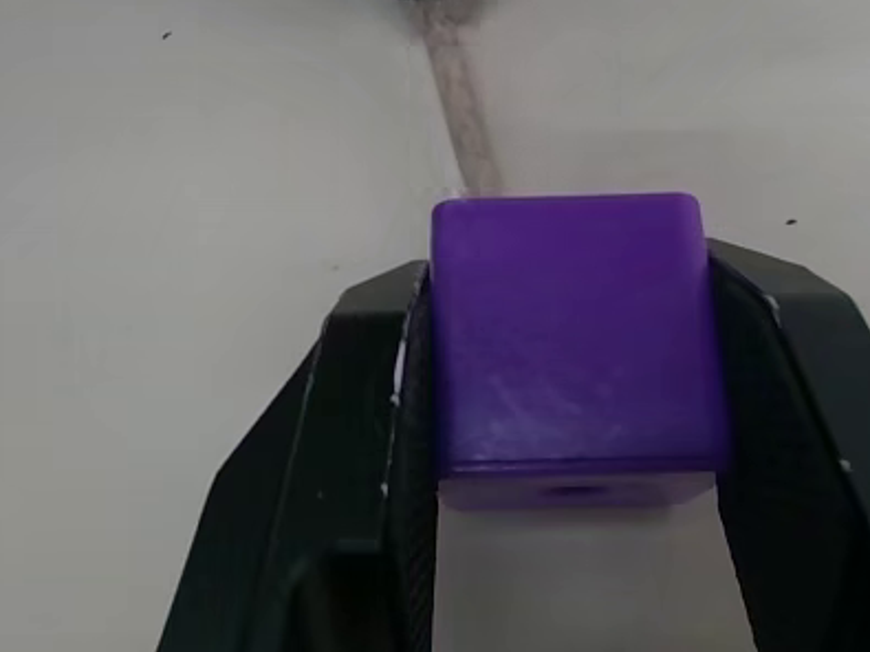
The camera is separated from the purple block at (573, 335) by 8 centimeters.
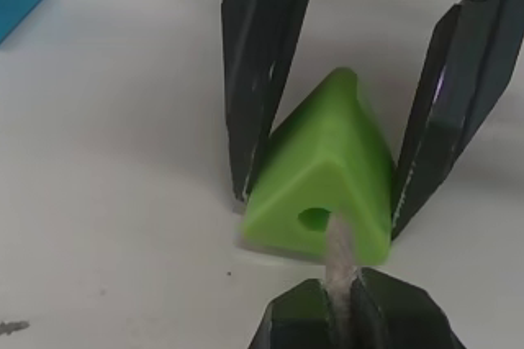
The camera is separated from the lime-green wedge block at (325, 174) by 13 centimeters.
